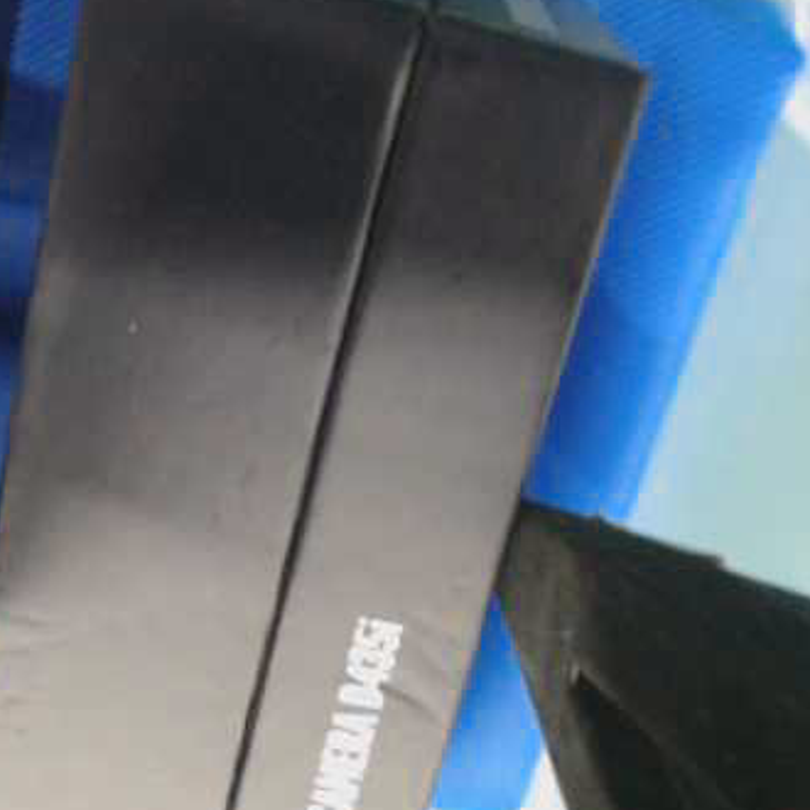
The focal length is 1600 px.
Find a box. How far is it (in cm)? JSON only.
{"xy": [516, 128], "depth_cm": 13.3}
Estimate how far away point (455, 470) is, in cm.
14.7
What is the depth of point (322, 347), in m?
0.143
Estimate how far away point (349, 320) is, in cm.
14.2
